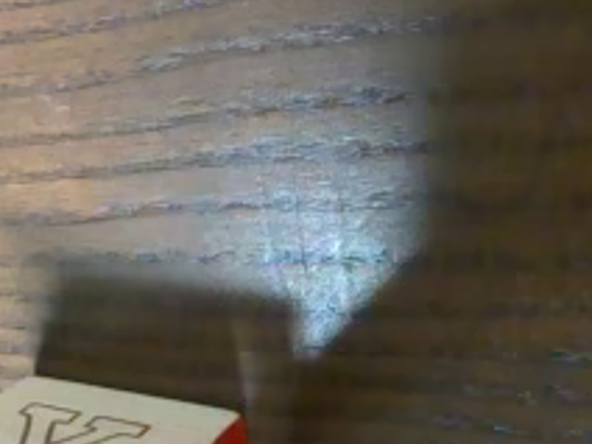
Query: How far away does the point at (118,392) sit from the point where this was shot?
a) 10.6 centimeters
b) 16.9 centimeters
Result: a
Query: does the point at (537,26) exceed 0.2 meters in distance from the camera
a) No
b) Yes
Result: a
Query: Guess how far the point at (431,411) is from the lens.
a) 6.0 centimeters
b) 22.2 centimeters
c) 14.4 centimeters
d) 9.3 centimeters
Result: d
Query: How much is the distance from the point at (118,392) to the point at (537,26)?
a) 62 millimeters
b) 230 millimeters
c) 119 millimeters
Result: a
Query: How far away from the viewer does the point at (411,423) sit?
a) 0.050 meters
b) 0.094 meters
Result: b
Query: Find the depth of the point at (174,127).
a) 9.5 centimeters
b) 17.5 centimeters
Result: a
